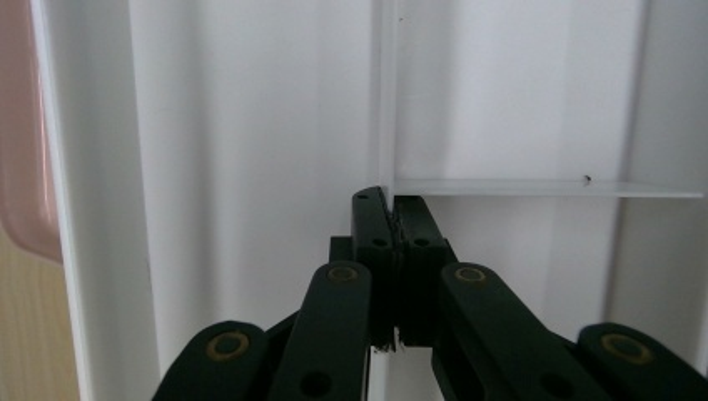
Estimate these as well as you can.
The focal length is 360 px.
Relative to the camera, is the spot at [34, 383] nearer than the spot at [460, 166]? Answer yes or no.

No

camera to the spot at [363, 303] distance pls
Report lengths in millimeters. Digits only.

67

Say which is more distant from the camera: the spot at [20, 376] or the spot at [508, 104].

spot at [20, 376]

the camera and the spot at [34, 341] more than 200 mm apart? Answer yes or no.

Yes

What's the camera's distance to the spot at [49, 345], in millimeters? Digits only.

385

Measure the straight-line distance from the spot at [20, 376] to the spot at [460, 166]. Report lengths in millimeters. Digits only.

532

